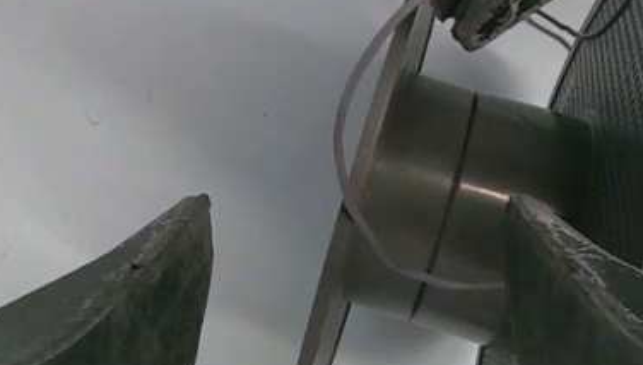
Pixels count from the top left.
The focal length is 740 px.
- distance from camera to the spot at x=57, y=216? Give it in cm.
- 36.7 cm
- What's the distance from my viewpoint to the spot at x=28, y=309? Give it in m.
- 0.092 m
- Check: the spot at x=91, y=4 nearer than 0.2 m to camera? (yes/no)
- No
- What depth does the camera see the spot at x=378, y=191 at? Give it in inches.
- 8.0 in
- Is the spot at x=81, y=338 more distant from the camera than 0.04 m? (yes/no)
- Yes
